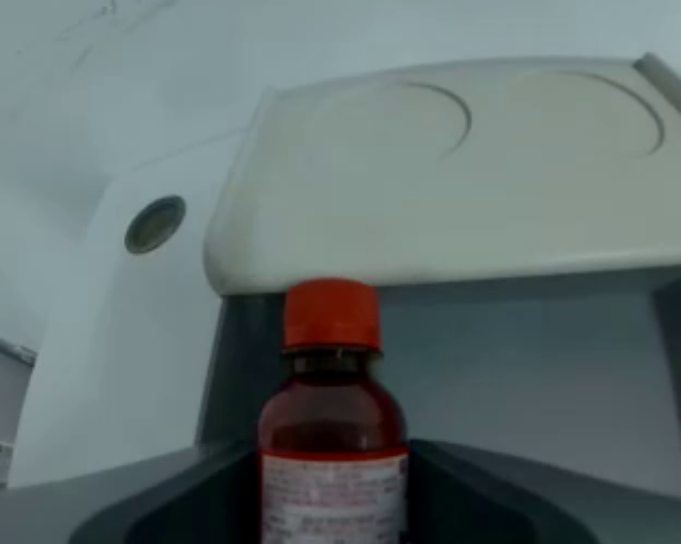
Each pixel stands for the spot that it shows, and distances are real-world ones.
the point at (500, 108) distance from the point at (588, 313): 110 mm
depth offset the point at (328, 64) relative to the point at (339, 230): 157 mm
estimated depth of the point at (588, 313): 142 mm
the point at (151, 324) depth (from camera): 212 mm
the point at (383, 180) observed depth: 129 mm
